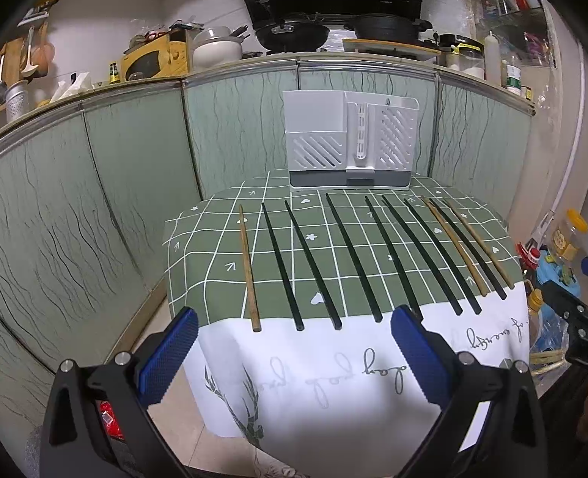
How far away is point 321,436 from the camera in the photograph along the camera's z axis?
121 mm

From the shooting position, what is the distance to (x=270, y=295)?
22.7 cm

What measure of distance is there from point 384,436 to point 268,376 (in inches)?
4.04

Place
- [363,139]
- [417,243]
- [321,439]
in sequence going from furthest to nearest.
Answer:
[363,139]
[417,243]
[321,439]

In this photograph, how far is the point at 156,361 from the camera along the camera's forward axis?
0.07m

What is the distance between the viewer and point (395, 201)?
0.38 meters

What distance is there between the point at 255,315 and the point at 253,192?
276mm

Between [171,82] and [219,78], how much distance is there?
18.6 cm

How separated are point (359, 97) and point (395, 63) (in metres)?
0.35

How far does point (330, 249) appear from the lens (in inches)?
11.05

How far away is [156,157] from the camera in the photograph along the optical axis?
0.66 m

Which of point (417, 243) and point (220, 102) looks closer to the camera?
point (417, 243)

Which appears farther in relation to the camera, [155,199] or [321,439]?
[155,199]

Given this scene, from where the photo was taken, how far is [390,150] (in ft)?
1.23

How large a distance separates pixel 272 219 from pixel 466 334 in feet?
0.95

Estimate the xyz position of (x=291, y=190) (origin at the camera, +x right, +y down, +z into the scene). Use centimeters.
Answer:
(-0.4, -8.9, 42.1)

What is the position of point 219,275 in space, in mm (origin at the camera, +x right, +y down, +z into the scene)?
(-84, 40, 250)

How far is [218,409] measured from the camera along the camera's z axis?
0.22 meters

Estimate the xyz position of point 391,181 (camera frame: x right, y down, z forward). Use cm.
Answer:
(18.5, -11.1, 40.9)

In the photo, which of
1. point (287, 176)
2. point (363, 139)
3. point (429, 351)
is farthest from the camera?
point (287, 176)

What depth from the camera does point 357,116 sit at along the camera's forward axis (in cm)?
34.5

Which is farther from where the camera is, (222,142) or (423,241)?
(222,142)
